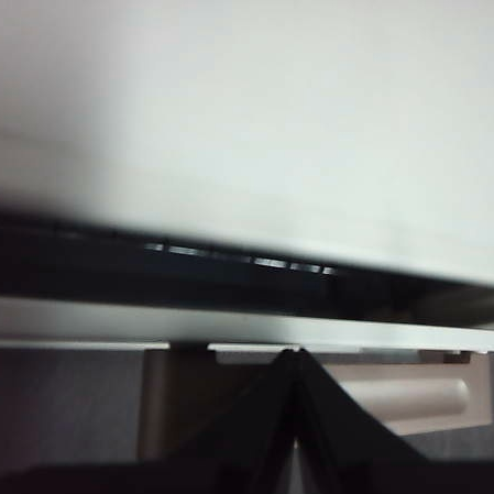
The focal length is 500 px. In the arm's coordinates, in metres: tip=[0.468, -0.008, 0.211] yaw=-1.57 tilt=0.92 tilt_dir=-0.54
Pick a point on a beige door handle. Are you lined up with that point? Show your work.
Beige door handle: pixel (396, 395)
Going straight down, the gripper lands at: (91, 435)
Offset right in the image ≈ 0.057 m
Offset up in the image ≈ 0.004 m
Image right, in the arm's axes = (cos(yaw), sin(yaw)) = (cos(-1.57), sin(-1.57)) = (0.001, -1.000)
Image up, in the arm's axes = (-sin(yaw), cos(yaw)) = (1.000, 0.001)
Move = offset right × image right + offset up × image up = 0.057 × (0.001, -1.000) + 0.004 × (1.000, 0.001) = (0.004, -0.057) m
New position = tip + move = (0.468, -0.008) + (0.004, -0.057) = (0.472, -0.065) m
Length of the move = √(0.004² + (-0.057)²) = 0.057 m
Lined up (within 0.02 m)? 0.057 ≥ 0.02, so no
